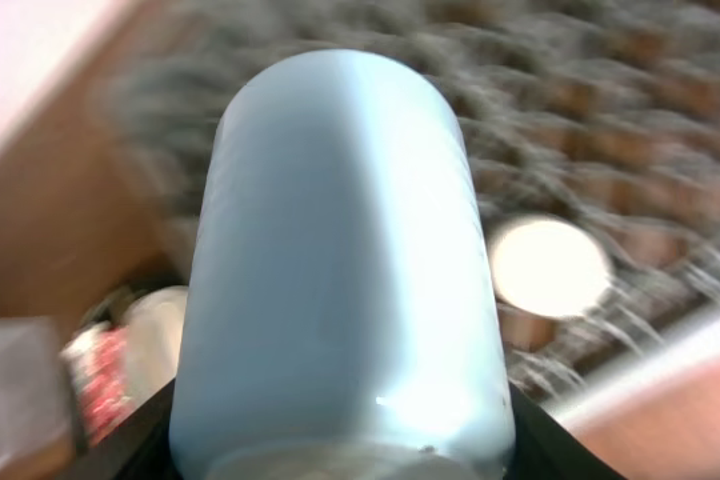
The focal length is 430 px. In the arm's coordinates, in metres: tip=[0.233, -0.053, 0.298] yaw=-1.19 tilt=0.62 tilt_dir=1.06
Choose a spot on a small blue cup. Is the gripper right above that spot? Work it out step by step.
Small blue cup: pixel (339, 254)
Going straight down, the gripper lands at: (327, 397)
Gap right in the picture ≈ 0.010 m
Gap up in the picture ≈ 0.031 m
Picture right, in the arm's axes = (cos(yaw), sin(yaw)) = (cos(-1.19), sin(-1.19)) = (0.372, -0.928)
Picture up, in the arm's axes = (-sin(yaw), cos(yaw)) = (0.928, 0.372)
Move = gap right × picture right + gap up × picture up = 0.010 × (0.372, -0.928) + 0.031 × (0.928, 0.372) = (0.032, 0.002) m
Target = tip + move = (0.233, -0.053) + (0.032, 0.002) = (0.265, -0.051) m
Length of the move = √(0.032² + 0.002²) = 0.032 m
Lined up (within 0.02 m)? 0.032 ≥ 0.02, so no
